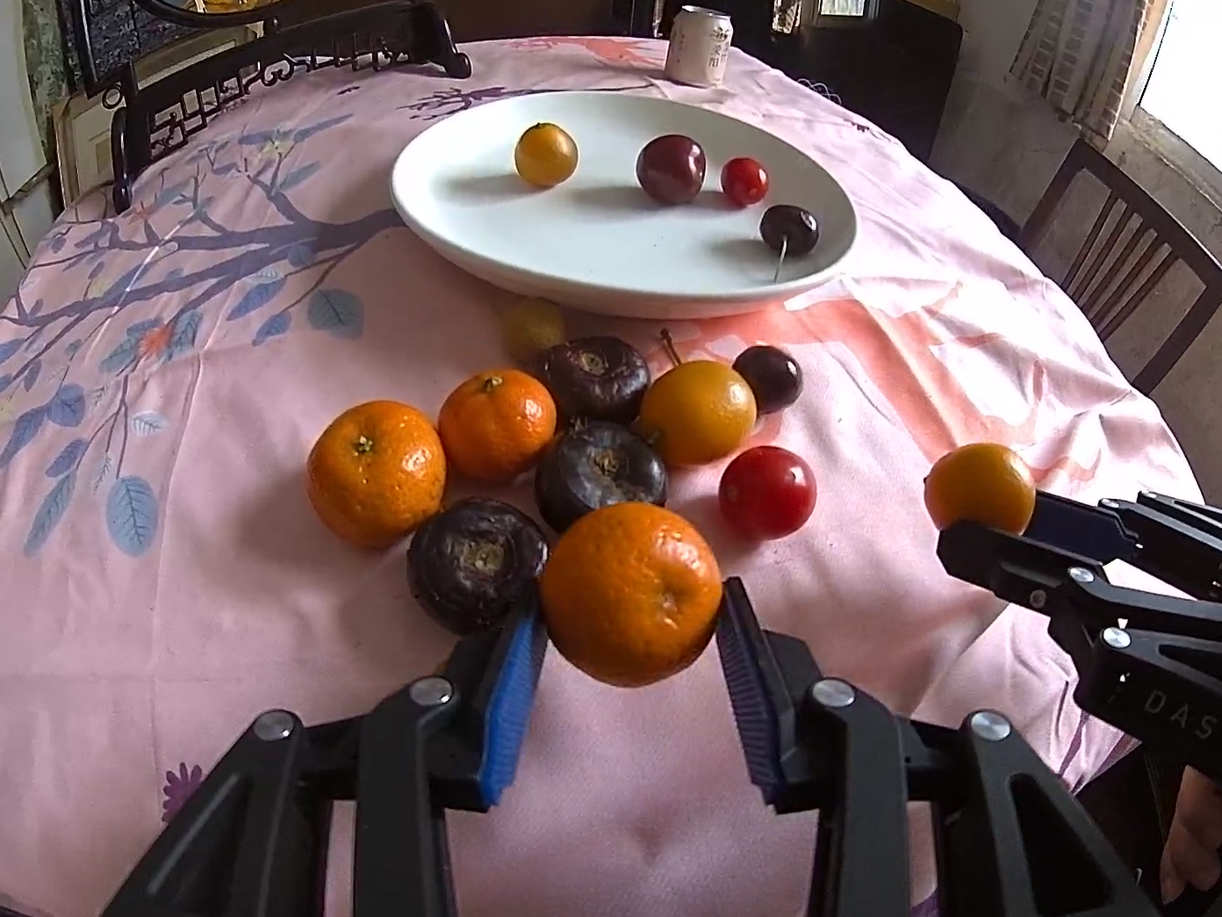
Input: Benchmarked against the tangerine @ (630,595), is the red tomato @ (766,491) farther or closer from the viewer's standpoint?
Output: farther
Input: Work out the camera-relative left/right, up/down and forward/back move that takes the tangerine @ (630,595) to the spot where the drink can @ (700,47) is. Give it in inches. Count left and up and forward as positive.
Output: (-3, 18, 13)
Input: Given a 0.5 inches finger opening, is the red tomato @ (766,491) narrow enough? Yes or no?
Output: no
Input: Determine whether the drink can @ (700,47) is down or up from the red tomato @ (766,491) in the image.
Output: up
